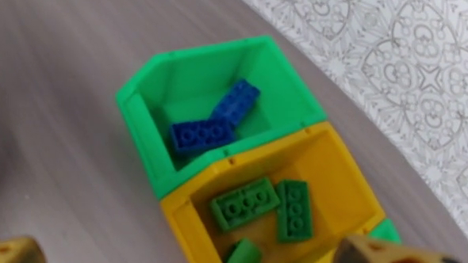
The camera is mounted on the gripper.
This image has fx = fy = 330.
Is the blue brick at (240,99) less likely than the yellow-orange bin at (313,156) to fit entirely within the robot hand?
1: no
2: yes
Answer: 1: no
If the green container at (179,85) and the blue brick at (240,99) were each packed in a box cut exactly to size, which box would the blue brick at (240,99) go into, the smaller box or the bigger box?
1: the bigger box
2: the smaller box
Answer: 2: the smaller box
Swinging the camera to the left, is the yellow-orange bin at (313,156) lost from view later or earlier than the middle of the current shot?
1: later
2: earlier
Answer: 2: earlier
